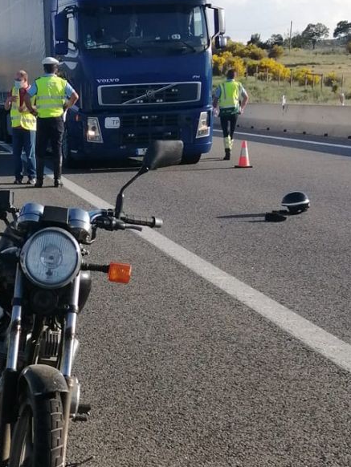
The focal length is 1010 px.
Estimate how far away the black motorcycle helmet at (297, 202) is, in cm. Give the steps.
Edges: (280, 203), (310, 203)
Physical span ~ 34.4 cm
Span in the image = 310 - 280 = 30 px
Depth = focal length * physical span / span in the image = 1010 * 34.4 / 30 = 1158.1 cm
